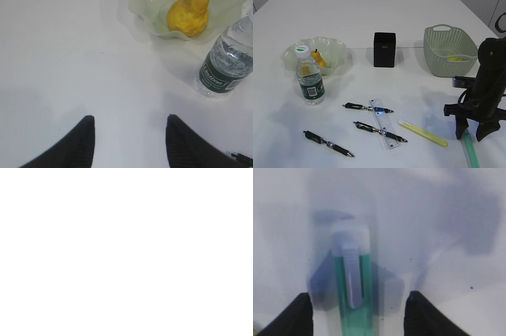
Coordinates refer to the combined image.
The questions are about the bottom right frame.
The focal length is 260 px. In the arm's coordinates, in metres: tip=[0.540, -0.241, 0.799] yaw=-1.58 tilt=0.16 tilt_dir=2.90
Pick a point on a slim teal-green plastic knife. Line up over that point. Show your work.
Slim teal-green plastic knife: pixel (357, 313)
Where the gripper would land: (356, 299)
Error right in the picture ≈ 0.001 m
Error up in the picture ≈ -0.001 m
Picture right, in the arm's axes = (cos(yaw), sin(yaw)) = (cos(-1.58), sin(-1.58)) = (-0.009, -1.000)
Picture up, in the arm's axes = (-sin(yaw), cos(yaw)) = (1.000, -0.009)
Move = error right * picture right + error up * picture up = 0.001 * (-0.009, -1.000) + (-0.001) * (1.000, -0.009) = (-0.001, -0.001) m
Target = tip + move = (0.540, -0.241) + (-0.001, -0.001) = (0.539, -0.242) m
Distance to move = sqrt((-0.001)^2 + (-0.001)^2) = 0.001 m
Lined up already (within 0.02 m)? 0.001 < 0.02, so yes
